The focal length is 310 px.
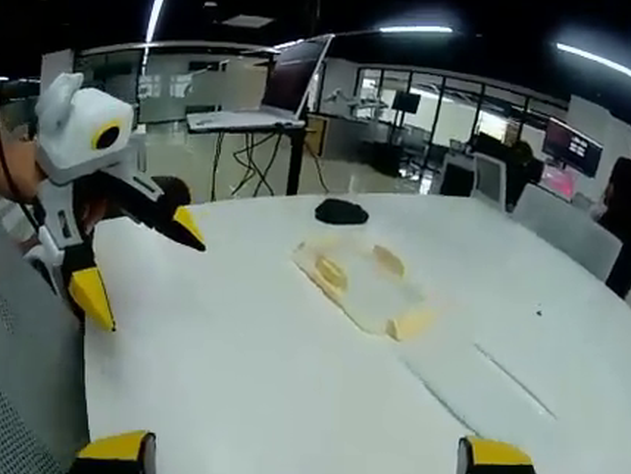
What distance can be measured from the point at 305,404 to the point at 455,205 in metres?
0.831

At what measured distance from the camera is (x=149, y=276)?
0.338 m

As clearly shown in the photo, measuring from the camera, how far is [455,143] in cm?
445.4

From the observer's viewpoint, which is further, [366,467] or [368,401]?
[368,401]

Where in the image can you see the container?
[359, 283]

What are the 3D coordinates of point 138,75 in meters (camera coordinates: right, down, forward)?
(-2.910, -2.915, 4.177)

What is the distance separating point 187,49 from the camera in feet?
14.384

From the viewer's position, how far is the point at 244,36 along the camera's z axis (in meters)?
4.576

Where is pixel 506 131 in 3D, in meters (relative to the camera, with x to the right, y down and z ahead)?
(2.946, -1.753, 3.974)

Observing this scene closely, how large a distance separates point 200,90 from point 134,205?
5313 millimetres

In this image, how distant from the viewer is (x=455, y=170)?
3.604 metres

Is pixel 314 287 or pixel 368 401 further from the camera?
pixel 314 287

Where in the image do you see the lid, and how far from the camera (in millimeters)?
[490, 386], 256 millimeters

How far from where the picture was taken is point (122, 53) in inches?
154.75

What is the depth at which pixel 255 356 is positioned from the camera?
25.5 cm

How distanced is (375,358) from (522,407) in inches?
6.81

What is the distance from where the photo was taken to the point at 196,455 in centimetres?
15.9

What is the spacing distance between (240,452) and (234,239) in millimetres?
325

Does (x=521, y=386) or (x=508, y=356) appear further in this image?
(x=508, y=356)
